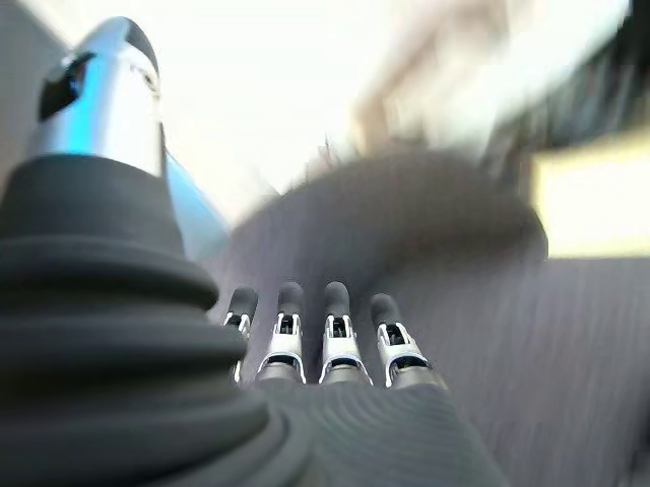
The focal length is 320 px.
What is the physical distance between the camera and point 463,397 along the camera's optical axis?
43.7 cm

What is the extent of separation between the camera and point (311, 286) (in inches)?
33.66

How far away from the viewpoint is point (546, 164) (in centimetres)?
122.9

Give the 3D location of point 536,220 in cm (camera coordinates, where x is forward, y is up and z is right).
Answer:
(58.7, 0.4, 43.9)

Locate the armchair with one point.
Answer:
(428, 254)

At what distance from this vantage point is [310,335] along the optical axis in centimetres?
79.3

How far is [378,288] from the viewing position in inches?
33.20

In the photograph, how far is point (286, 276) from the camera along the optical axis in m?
0.844

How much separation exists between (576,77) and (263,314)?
4.038 feet

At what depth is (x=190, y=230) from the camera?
892 millimetres

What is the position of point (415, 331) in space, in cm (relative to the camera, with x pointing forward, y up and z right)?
(60.6, -20.8, 22.4)

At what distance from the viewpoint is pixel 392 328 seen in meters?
0.126
